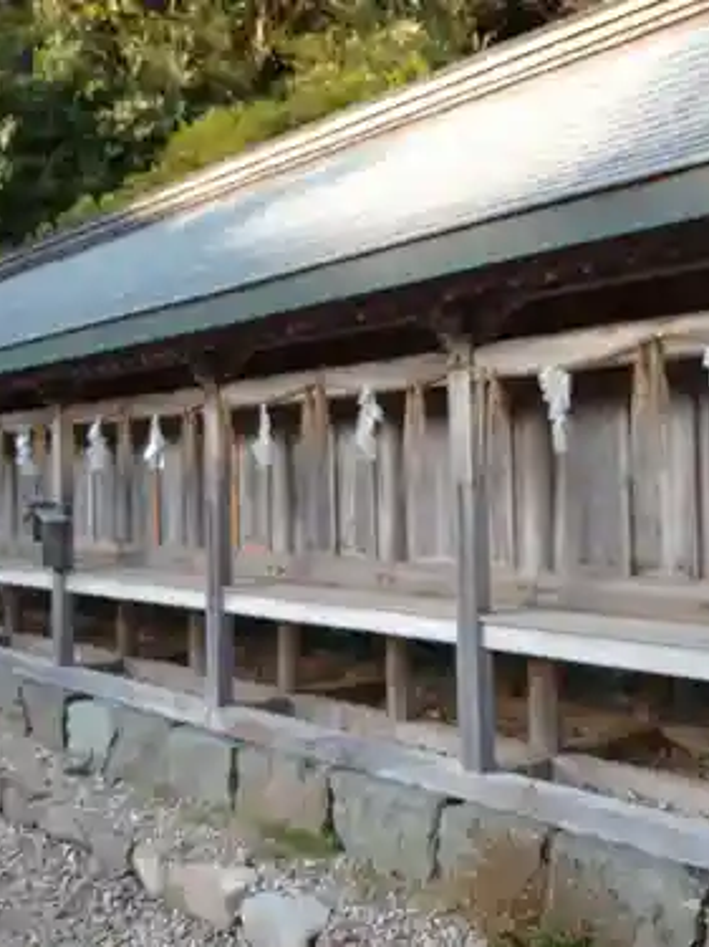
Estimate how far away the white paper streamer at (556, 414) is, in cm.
423.0
